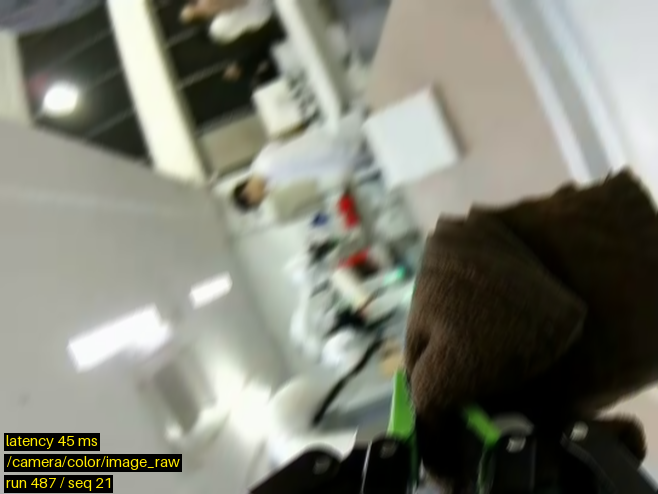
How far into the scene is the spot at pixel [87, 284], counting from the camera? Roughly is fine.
Its depth is about 2.6 m.
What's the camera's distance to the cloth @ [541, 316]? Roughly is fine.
Depth: 0.1 m.
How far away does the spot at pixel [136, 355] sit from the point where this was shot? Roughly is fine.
Roughly 2.8 m from the viewpoint.
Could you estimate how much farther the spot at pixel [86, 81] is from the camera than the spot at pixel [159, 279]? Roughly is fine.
Looks like 2.4 m.
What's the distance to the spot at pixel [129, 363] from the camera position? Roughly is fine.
It's about 2.6 m away.
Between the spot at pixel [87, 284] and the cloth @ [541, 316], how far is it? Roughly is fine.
It's about 3.0 m.
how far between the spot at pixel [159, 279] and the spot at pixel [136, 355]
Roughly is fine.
I get 1.0 m.
